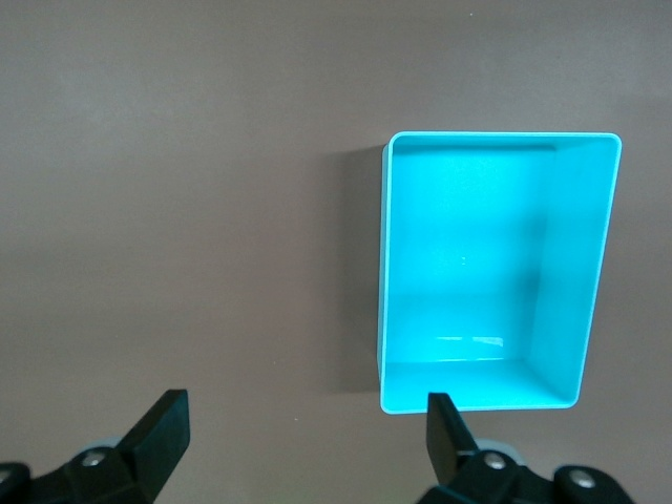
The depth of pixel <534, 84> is 483 millimetres.
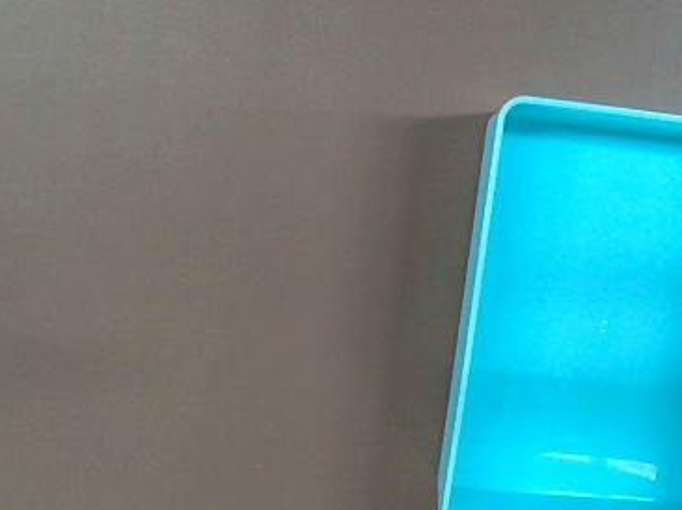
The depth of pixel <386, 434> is 561 millimetres.
